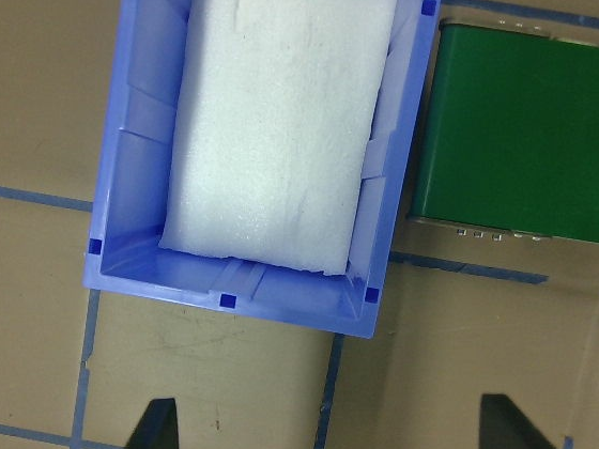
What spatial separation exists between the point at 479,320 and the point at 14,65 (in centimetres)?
49.8

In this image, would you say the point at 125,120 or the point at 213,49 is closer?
the point at 125,120

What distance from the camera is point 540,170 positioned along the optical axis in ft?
1.281

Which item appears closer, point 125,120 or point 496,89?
point 125,120

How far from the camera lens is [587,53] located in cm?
38.3

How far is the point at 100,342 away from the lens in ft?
1.564

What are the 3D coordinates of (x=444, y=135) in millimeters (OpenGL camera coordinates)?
(112, 69, -389)

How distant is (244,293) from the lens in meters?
0.339

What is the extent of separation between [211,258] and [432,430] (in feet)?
0.895

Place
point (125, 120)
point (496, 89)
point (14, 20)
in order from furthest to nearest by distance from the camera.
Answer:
point (14, 20) → point (496, 89) → point (125, 120)

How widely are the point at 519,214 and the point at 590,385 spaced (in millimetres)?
214

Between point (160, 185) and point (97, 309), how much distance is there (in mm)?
148

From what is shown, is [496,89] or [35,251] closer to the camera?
[496,89]

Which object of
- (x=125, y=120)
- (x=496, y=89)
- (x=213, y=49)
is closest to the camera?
(x=125, y=120)

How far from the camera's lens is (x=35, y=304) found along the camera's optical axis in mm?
474

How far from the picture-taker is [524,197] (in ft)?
1.285

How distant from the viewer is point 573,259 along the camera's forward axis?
0.470m

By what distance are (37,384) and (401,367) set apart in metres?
0.357

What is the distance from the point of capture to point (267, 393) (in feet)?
1.576

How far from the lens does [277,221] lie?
17.11 inches

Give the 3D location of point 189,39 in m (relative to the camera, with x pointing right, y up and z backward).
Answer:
(-0.094, 0.158, -0.423)

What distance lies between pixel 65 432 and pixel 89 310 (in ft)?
0.419

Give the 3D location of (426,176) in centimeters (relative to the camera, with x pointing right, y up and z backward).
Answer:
(9.9, 3.7, -39.2)
